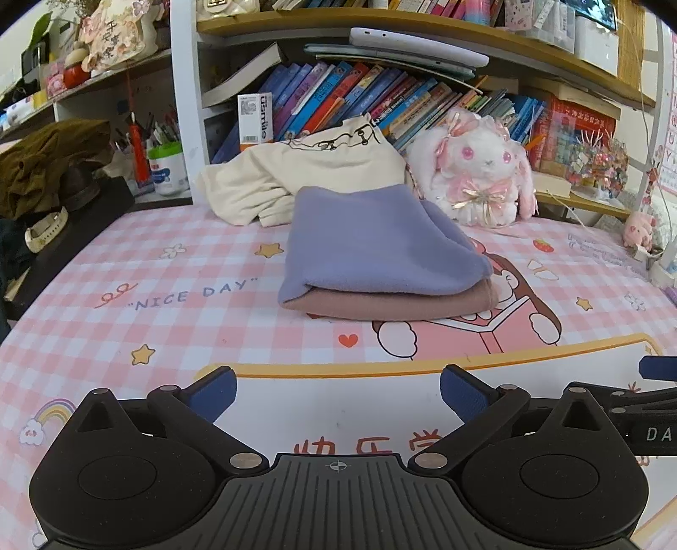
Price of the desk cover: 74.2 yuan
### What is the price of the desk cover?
74.2 yuan

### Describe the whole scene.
A desk with a pink and white checked cartoon covering holds folded cloths, a cream garment and a plush rabbit. Behind it are shelves full of books and small items, and a black gripper with blue pads is in the foreground.

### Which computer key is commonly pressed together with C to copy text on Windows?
The Ctrl key

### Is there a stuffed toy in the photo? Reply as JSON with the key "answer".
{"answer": "yes"}

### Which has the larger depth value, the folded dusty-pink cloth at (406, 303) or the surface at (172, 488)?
folded dusty-pink cloth at (406, 303)

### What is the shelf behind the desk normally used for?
It is normally used for storing and displaying books and other belongings.

